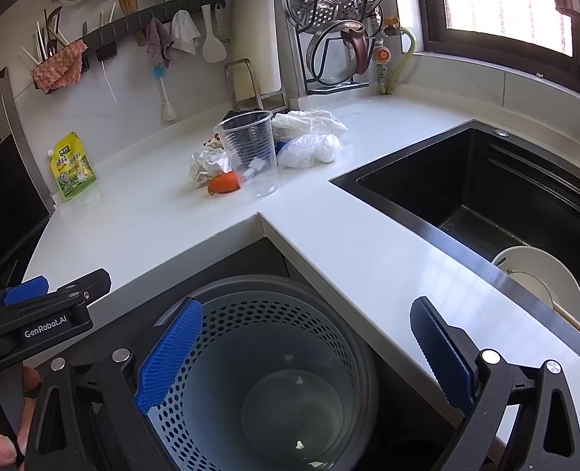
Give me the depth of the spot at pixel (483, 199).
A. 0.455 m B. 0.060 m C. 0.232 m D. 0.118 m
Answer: A
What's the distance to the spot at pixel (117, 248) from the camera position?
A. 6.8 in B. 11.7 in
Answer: B
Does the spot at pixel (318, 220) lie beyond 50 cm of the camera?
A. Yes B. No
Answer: B
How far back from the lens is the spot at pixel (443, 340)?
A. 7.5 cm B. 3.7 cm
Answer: A
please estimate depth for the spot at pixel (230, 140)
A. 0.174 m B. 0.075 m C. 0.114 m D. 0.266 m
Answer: D
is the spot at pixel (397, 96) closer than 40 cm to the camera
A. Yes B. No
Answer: B
